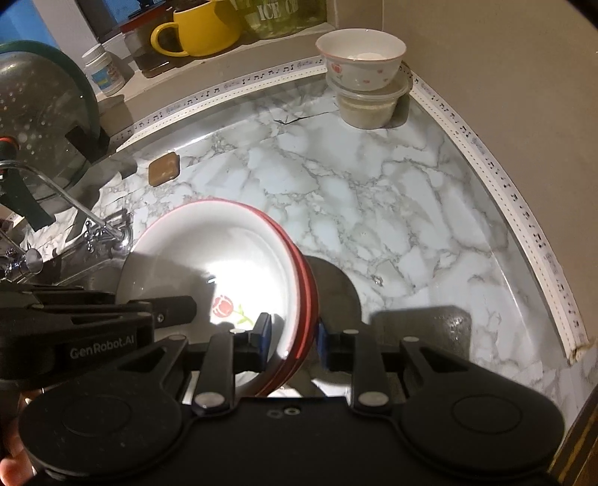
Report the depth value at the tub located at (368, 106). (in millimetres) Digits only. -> 330
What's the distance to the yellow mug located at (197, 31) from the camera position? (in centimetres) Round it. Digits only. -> 26
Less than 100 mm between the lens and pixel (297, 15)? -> No
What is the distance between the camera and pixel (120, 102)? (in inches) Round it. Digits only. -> 12
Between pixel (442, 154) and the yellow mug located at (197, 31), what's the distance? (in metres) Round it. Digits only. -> 0.36
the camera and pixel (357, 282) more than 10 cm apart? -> Yes
